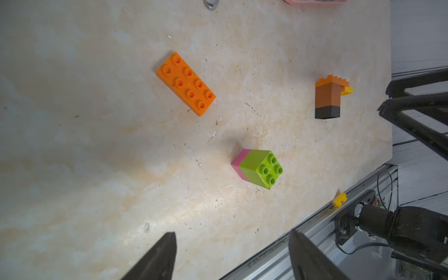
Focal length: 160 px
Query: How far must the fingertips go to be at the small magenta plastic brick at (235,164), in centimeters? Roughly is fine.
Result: 12 cm
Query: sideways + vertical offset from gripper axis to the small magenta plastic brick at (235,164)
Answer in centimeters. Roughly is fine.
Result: 1 cm right; 3 cm down
